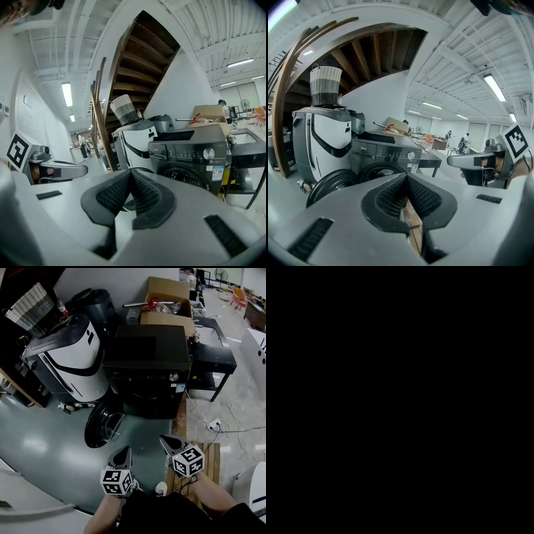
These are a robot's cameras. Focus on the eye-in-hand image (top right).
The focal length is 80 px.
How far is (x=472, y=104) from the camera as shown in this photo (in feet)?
9.333

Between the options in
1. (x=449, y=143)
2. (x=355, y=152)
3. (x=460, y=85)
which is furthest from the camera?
(x=449, y=143)

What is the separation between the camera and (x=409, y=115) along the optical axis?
5592mm

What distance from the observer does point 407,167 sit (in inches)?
26.11

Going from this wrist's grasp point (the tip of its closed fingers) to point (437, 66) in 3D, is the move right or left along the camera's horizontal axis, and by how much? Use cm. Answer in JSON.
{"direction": "right", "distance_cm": 88.5}

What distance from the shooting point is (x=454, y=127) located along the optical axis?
5.234 meters

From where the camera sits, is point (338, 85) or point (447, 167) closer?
point (338, 85)

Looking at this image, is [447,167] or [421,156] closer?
[421,156]

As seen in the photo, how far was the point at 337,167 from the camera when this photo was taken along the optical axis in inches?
27.20

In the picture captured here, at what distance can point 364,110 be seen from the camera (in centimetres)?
183.2

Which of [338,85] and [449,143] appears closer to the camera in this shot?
[338,85]

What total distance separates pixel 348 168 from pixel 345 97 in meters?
1.694

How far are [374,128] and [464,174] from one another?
2.019 metres

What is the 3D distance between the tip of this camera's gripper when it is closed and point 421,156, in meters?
1.267

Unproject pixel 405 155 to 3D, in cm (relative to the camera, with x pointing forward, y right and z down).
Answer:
(64.7, 4.1, 18.7)

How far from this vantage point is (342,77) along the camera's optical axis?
1220mm

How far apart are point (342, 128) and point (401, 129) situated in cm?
138.8

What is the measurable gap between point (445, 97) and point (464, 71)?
1847 mm

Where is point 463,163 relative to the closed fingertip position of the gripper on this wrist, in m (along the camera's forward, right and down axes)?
(0.027, 0.120, 0.010)

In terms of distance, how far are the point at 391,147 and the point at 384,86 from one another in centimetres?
182.3

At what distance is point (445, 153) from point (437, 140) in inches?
81.66

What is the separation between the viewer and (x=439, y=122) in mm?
5634

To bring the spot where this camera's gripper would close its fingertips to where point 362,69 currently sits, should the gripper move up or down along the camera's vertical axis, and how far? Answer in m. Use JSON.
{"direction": "up", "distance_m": 1.278}

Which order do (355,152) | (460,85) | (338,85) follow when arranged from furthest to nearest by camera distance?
(460,85), (338,85), (355,152)

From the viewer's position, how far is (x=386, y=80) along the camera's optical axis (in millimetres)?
1818

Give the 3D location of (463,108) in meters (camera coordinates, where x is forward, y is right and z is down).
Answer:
(3.564, 3.479, -1.379)

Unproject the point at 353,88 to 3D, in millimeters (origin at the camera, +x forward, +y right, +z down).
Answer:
(1651, -1167, -1097)
